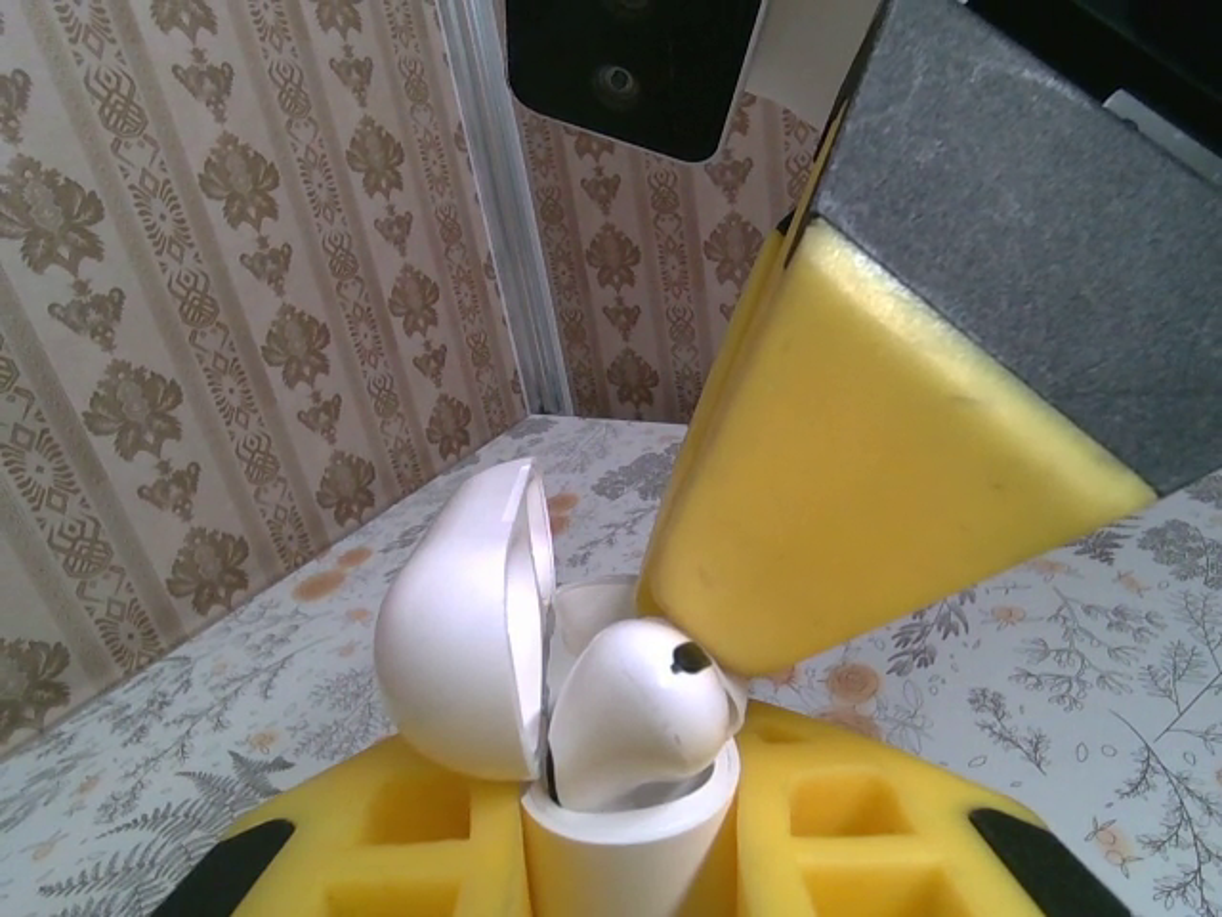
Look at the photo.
In reality, the earbud is 15 mm wide.
The camera is separated from the lid by 66 mm.
